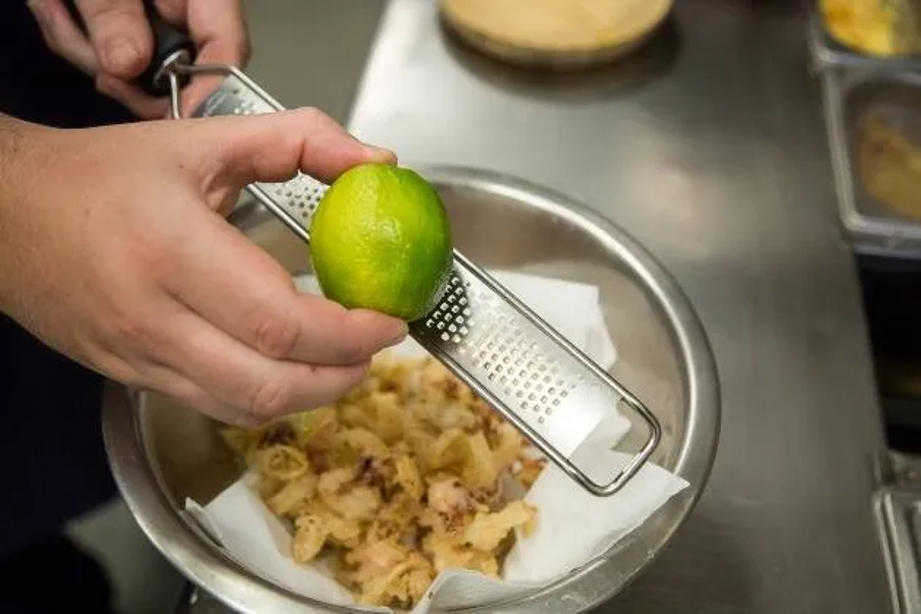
Query: How wide is the grater frame at (459, 323) from the gripper's point of view? In cm, please. No need to be exact. Return JSON.
Result: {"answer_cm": 3}
Query: I'd like to know the width of the green lime at (382, 241). In cm, please. No need to be exact. Return JSON.
Result: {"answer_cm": 5}
Query: How far apart, point to point, are the grater frame at (459, 323) and the green lime at (382, 241)? In cm, please. No need to be exact. Return JSON.
Result: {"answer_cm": 6}
Query: wondering how long the grater frame at (459, 323) is
In cm, please. No need to be exact. Return JSON.
Result: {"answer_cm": 22}
